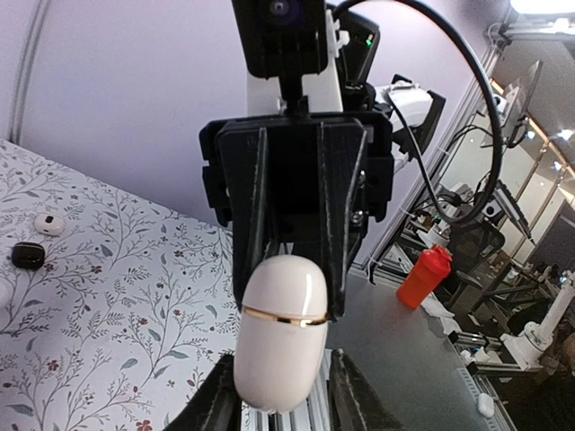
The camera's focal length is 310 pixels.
In terms of distance to the camera, between the spot at (189, 176) and the spot at (322, 303) the larger belongs to the spot at (189, 176).
In terms of distance to the camera, between the spot at (467, 314) and the spot at (456, 50) the larger belongs to the spot at (467, 314).
In terms of distance to the camera, between the spot at (453, 369) and the spot at (253, 158) the larger belongs to the spot at (453, 369).
From the lens, the spot at (95, 150) is about 61.9 cm away.
